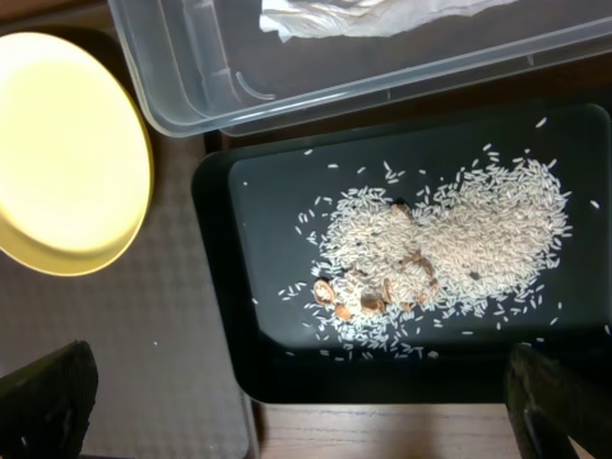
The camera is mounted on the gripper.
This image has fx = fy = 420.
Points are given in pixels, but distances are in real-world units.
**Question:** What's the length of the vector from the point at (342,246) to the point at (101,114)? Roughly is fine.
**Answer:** About 0.21 m, straight-line.

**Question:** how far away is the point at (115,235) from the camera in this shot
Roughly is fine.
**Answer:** 0.33 m from the camera.

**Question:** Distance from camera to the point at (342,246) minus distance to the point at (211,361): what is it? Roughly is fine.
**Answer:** -0.05 m.

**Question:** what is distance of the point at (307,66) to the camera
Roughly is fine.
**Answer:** About 0.27 m from the camera.

